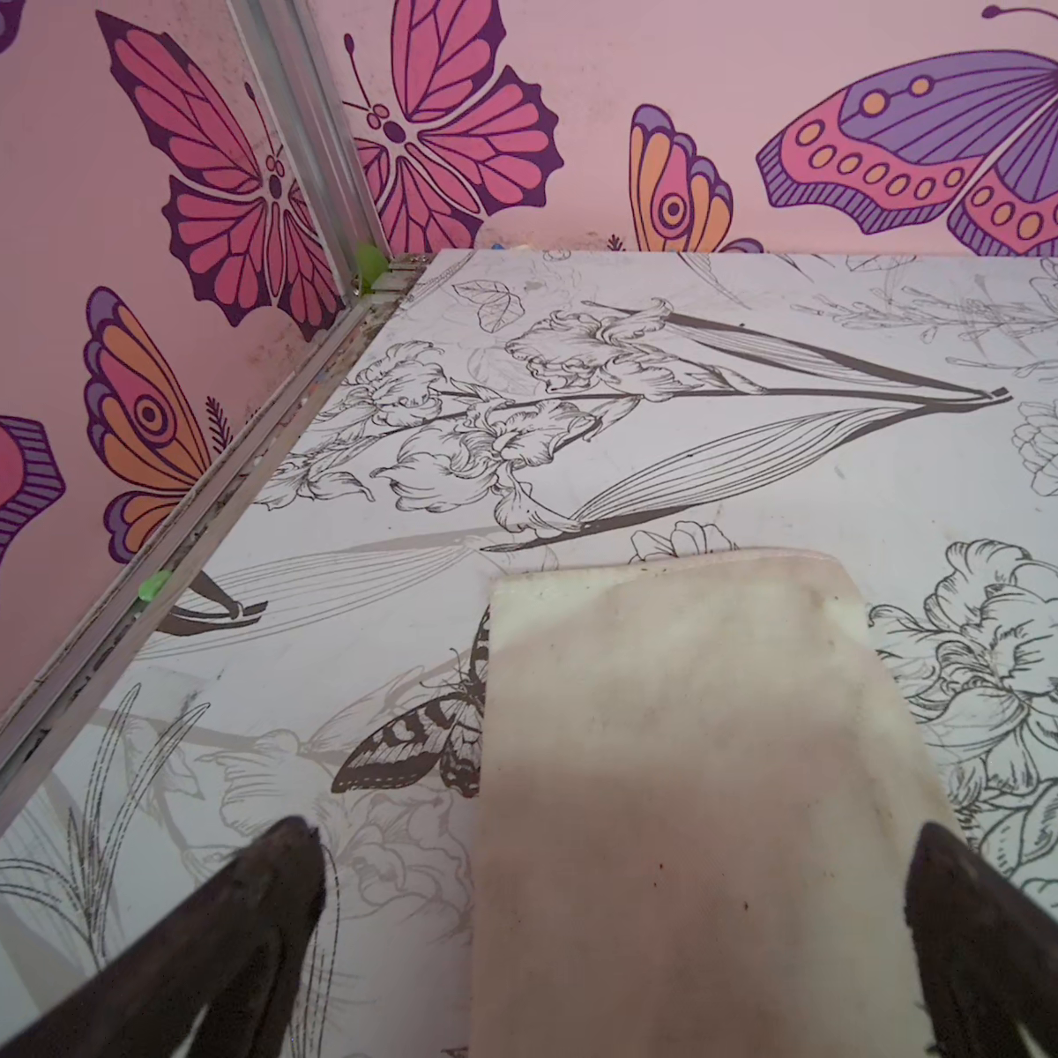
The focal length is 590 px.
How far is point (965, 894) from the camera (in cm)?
7.8
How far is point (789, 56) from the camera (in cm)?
33.7
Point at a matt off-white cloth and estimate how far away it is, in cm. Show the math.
Position in the image: (674, 779)
Edges: (480, 803), (949, 803)
Size in pixels = 949 - 480 = 469 px
Actual size: about 12.6 cm
Distance from the camera = focal length * actual size / size in pixels = 590 * 12.6 / 469 = 15.9 cm
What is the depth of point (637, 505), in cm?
24.7
